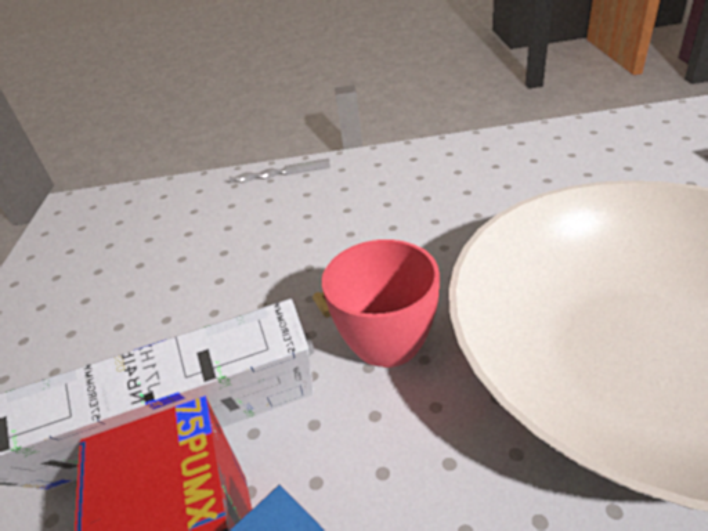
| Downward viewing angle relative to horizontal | 40 degrees |
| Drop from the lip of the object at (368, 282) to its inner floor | 0.042 m |
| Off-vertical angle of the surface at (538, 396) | 58 degrees |
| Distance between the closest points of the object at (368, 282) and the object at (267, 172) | 0.154 m |
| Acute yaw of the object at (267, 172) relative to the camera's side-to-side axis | 7 degrees |
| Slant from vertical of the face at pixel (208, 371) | 63 degrees |
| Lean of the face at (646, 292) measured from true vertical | 90 degrees |
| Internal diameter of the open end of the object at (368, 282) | 0.048 m |
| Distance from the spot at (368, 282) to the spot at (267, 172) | 0.167 m |
